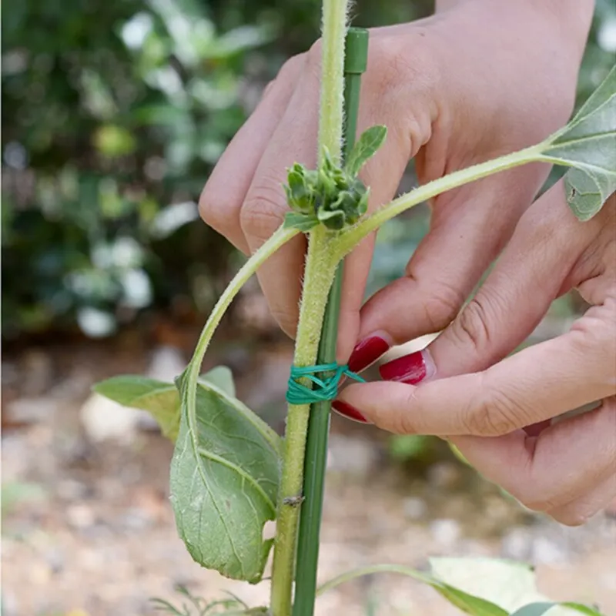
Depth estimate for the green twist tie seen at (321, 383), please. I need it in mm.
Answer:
402 mm, roughly.
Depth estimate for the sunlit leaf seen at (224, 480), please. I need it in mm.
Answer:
407 mm, roughly.
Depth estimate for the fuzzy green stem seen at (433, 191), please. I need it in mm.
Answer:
376 mm, roughly.
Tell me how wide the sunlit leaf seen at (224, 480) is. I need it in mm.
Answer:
I'd put it at 32 mm.
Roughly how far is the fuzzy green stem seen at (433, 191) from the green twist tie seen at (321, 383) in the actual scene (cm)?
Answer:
~6.7 cm
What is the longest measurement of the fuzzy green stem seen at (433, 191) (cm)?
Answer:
My estimate is 6.4 cm.
